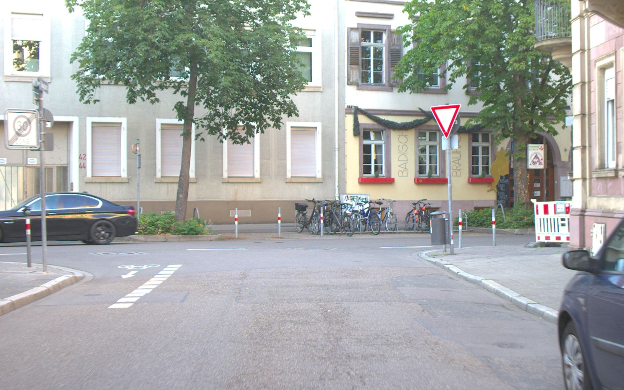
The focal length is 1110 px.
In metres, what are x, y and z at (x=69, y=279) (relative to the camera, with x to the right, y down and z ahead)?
(-3.81, 1.39, 17.66)

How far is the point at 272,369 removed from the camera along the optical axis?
9.16 metres

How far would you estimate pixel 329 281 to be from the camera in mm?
17713

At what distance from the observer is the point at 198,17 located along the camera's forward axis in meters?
35.0

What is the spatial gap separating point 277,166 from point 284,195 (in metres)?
1.10

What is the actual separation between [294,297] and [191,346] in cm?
459

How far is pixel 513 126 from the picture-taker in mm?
38318

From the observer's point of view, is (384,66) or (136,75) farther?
(384,66)

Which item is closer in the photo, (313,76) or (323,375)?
(323,375)

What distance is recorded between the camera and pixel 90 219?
2944 centimetres

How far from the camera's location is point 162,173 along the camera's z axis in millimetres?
39963

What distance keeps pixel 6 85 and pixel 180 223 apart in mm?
8734

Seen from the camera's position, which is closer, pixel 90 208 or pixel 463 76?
pixel 90 208

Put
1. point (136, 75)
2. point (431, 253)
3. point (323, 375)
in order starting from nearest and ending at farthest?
point (323, 375) → point (431, 253) → point (136, 75)

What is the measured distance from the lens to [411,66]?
1590 inches

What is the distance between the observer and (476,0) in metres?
36.3

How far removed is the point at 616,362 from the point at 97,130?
34.1 m

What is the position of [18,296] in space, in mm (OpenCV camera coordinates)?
(-3913, 1414, 14968)

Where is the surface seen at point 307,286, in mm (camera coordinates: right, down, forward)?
(-41, 1440, 16843)

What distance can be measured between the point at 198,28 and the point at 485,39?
378 inches

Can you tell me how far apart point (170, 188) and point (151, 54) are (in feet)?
31.1

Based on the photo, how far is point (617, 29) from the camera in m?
20.0

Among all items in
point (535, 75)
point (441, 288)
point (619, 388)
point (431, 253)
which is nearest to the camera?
point (619, 388)
